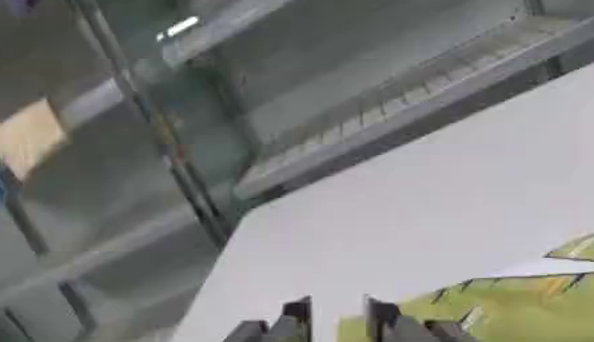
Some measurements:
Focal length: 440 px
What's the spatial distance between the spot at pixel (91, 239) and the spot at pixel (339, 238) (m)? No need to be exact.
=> 1.30 m
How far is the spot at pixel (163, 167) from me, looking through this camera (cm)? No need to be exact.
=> Around 158 cm.
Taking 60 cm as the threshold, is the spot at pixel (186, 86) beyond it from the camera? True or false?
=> true
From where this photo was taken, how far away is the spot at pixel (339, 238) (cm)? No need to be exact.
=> I'd estimate 46 cm.
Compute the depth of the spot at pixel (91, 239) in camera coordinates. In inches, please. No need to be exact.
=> 59 in or so.
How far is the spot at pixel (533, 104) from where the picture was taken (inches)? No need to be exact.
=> Looks like 20 in.
